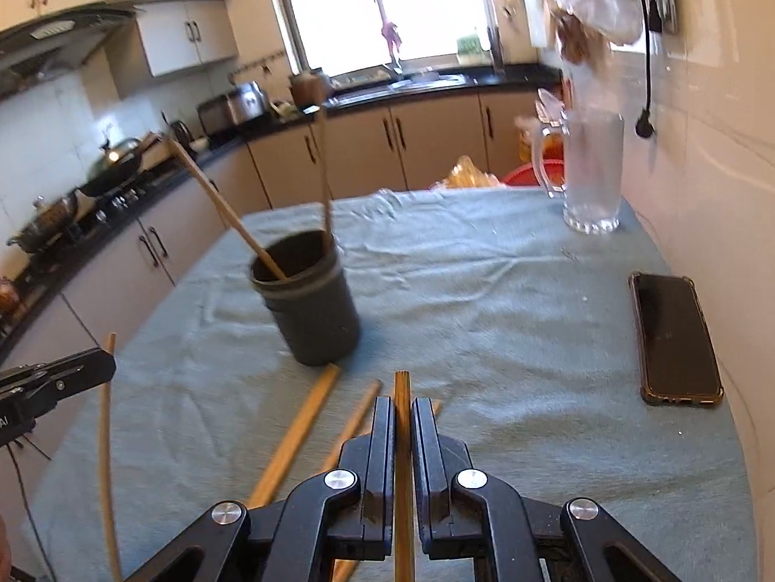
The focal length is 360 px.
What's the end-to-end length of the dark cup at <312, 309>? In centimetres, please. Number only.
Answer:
12.2
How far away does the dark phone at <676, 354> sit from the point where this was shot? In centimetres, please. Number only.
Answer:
24.0
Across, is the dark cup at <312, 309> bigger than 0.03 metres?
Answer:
Yes.
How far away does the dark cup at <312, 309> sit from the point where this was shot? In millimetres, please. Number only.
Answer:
288
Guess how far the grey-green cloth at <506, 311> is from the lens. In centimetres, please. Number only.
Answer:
33.7
